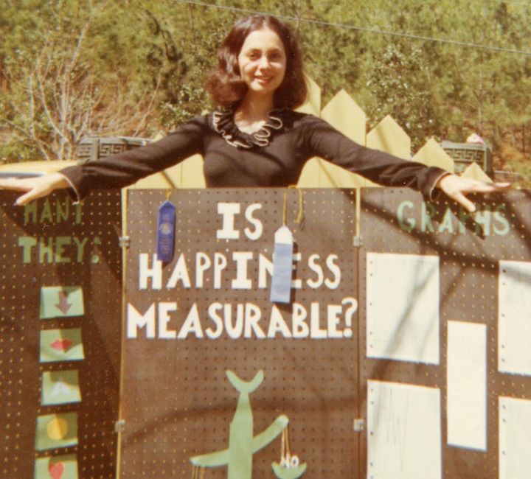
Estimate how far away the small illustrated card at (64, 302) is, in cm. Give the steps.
Endpoints: (40, 302), (83, 302)
Physical size ~ 18.4 cm
Size in the image = 83 - 40 = 43 px
Focal length ~ 720 px
Distance from the camera = focal length * physical size / size in the image = 720 * 18.4 / 43 = 308.1 cm
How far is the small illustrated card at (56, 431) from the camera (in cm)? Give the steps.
Endpoints: (35, 432), (77, 432)
Physical size ~ 17.7 cm
Size in the image = 77 - 35 = 42 px
Distance from the camera = focal length * physical size / size in the image = 720 * 17.7 / 42 = 303.4 cm
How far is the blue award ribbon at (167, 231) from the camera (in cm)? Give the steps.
Endpoints: (167, 199), (165, 264)
Physical size ~ 27.3 cm
Size in the image = sqrt((167 - 165)**2 + (264 - 199)**2) = 65 px
Distance from the camera = focal length * physical size / size in the image = 720 * 27.3 / 65 = 302.4 cm
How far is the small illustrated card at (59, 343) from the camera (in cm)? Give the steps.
Endpoints: (39, 345), (83, 345)
Physical size ~ 18.4 cm
Size in the image = 83 - 39 = 44 px
Distance from the camera = focal length * physical size / size in the image = 720 * 18.4 / 44 = 301.1 cm
